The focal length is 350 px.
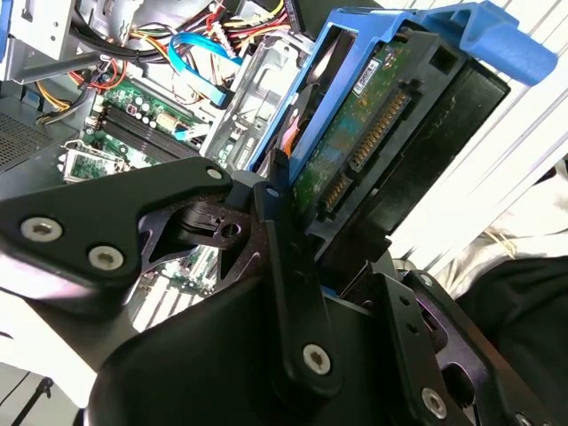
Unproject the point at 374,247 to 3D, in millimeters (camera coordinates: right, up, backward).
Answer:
(30, -12, -113)

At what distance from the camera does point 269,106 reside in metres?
0.409

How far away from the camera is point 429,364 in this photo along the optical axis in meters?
0.078

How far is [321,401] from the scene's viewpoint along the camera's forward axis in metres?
0.060

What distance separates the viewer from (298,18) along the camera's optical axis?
0.655 feet

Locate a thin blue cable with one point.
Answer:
[176, 57]

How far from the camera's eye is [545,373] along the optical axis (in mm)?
588

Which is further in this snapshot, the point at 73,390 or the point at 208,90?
the point at 208,90

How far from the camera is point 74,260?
0.205 ft

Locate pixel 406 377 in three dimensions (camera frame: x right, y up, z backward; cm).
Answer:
(2.5, -3.4, -7.2)

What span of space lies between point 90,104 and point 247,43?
0.929ft

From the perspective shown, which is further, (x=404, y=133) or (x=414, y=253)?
(x=414, y=253)

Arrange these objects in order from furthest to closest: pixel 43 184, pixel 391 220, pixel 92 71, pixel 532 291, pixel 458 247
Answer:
pixel 532 291 > pixel 458 247 > pixel 43 184 > pixel 92 71 > pixel 391 220

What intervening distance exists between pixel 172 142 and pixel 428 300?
368mm

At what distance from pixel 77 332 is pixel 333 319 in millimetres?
55

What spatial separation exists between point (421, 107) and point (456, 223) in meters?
0.432

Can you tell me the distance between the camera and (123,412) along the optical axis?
0.162 ft

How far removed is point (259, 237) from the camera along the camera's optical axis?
0.097 metres
